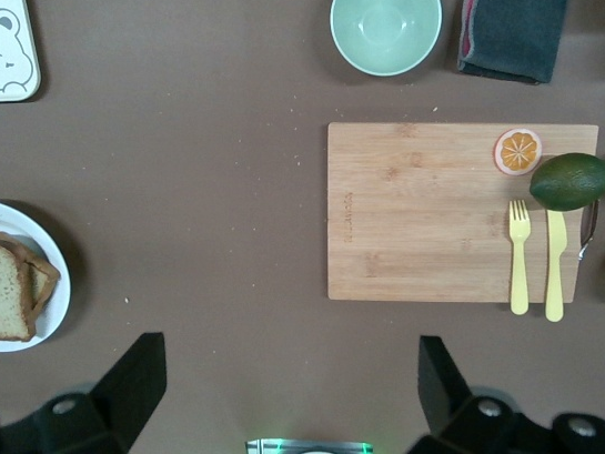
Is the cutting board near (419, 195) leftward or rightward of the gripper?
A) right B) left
A

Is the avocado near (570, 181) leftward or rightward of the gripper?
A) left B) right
B

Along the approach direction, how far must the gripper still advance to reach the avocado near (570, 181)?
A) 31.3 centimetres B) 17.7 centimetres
A

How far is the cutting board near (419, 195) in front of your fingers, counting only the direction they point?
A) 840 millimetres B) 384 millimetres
B

